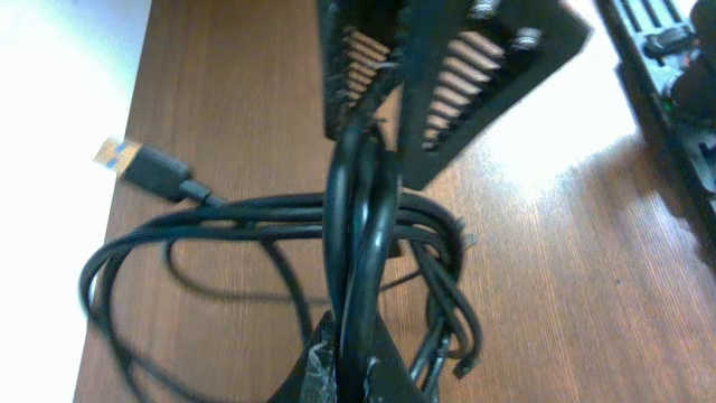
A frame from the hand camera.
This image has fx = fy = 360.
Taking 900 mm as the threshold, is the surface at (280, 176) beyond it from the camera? No
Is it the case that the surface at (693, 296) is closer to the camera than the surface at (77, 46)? Yes
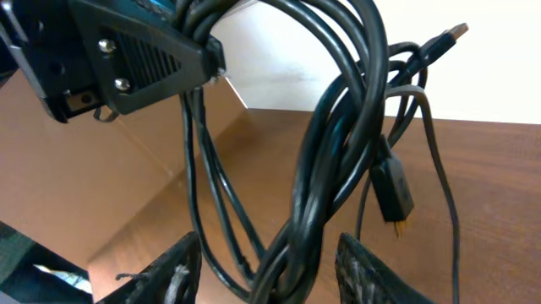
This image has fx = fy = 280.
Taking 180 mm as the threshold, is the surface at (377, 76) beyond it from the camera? No
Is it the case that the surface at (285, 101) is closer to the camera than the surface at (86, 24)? No
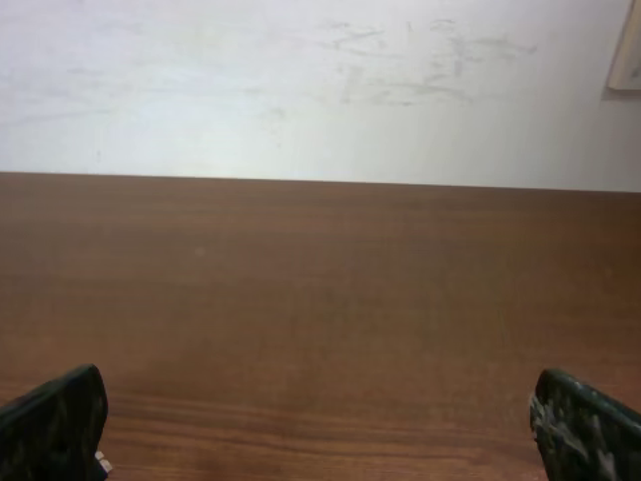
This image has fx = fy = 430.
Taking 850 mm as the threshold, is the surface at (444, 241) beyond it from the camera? No
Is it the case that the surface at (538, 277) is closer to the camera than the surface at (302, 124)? Yes
